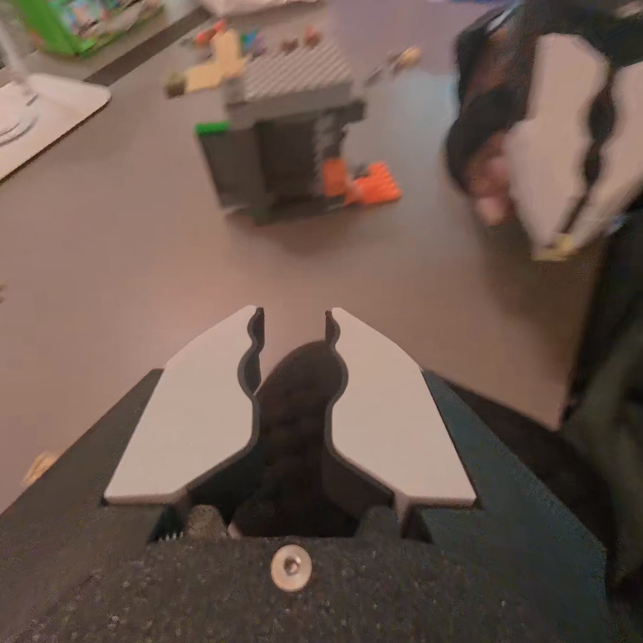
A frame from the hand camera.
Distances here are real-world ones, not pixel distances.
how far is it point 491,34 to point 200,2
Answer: 551 mm
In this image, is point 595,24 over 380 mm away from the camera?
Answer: no
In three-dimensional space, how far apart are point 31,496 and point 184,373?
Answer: 40 mm
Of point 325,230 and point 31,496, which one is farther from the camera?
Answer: point 325,230
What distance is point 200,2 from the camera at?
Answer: 559 mm
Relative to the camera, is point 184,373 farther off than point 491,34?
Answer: no
